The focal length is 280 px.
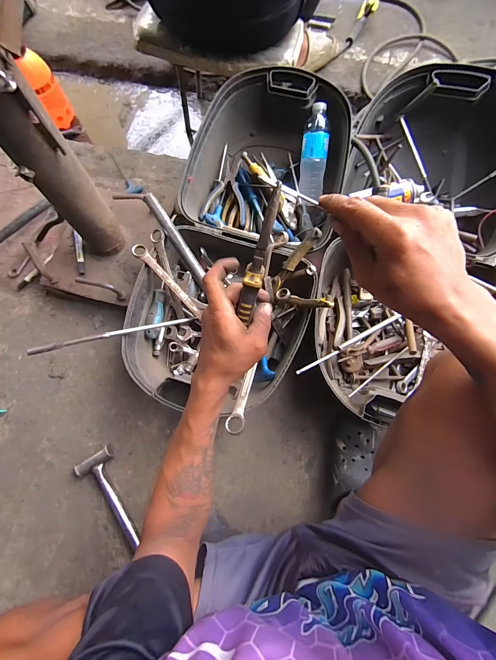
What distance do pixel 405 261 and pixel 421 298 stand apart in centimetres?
3.4

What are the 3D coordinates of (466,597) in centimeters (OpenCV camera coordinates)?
(25.4, 31.1, 32.9)

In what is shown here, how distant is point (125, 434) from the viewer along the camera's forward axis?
643 millimetres

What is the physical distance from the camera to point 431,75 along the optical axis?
2.082 feet

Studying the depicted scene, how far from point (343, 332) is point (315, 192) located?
357mm

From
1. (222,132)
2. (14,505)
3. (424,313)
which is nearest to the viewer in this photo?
(424,313)

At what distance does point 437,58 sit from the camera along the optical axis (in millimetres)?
1118

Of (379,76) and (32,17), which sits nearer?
(379,76)

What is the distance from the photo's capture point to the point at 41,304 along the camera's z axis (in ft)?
2.423

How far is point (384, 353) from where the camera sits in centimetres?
64.9

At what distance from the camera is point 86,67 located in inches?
48.19

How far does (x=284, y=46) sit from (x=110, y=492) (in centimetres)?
120.1

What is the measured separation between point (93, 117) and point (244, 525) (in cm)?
159.5

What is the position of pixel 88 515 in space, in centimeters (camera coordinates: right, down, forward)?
(-33.9, 39.5, 60.4)

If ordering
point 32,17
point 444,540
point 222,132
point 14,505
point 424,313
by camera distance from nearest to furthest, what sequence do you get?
point 424,313, point 444,540, point 14,505, point 222,132, point 32,17

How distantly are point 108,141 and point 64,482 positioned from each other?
126.9 cm

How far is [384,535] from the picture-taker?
358mm

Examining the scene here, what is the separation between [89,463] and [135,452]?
0.295 feet

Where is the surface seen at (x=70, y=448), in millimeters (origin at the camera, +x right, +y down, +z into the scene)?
(-393, 265, 631)

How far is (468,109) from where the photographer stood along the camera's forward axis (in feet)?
2.221

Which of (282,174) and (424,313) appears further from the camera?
(282,174)

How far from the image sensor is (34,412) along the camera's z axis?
2.156 ft

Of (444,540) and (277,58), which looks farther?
(277,58)
